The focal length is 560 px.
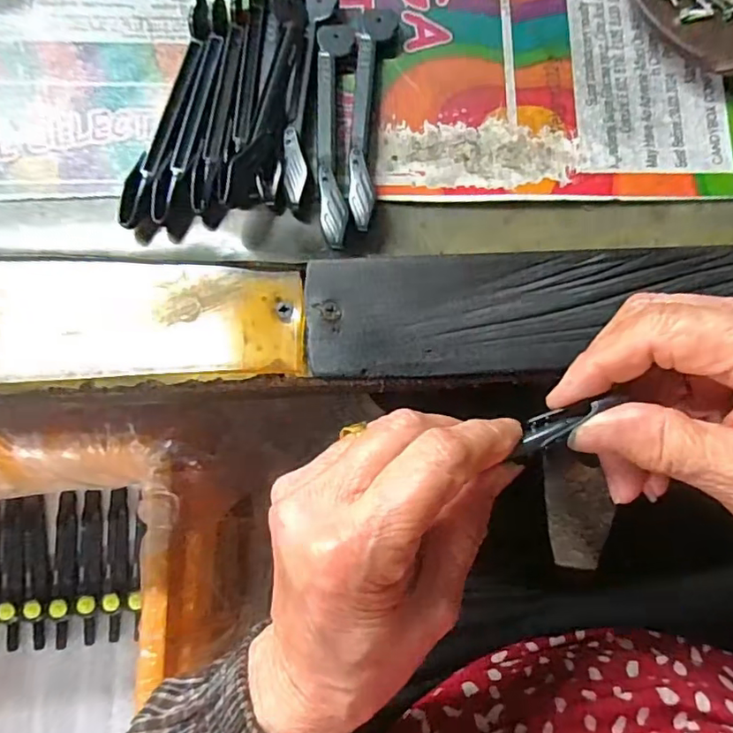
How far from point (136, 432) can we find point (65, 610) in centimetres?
22.8

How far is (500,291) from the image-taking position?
0.231 metres

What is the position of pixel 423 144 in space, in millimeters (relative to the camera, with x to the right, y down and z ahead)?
(27, -97, 258)

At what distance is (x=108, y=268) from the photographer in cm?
24.3

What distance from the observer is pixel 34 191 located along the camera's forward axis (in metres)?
0.258

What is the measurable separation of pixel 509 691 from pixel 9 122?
0.349 meters

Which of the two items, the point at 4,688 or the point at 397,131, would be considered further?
the point at 4,688

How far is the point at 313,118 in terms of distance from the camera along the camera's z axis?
253mm

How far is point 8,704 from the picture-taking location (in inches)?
19.01

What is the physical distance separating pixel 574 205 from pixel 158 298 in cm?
18.1

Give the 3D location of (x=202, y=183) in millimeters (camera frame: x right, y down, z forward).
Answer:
(-64, -73, 243)

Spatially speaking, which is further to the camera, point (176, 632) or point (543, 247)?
point (176, 632)

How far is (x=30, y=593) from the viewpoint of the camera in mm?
490

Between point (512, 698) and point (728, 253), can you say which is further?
point (512, 698)

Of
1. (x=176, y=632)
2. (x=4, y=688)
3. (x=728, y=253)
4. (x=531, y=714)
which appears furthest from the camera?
(x=4, y=688)

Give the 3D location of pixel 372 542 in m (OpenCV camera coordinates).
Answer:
(0.002, 0.049, 0.151)

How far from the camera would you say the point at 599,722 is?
0.244 metres

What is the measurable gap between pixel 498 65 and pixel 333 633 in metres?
0.250

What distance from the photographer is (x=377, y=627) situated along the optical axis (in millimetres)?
159

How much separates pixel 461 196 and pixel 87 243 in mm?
156

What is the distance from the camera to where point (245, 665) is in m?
0.203

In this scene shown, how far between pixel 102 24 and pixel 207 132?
7.8 centimetres

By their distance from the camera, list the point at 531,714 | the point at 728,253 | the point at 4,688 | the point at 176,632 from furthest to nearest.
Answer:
the point at 4,688
the point at 176,632
the point at 531,714
the point at 728,253
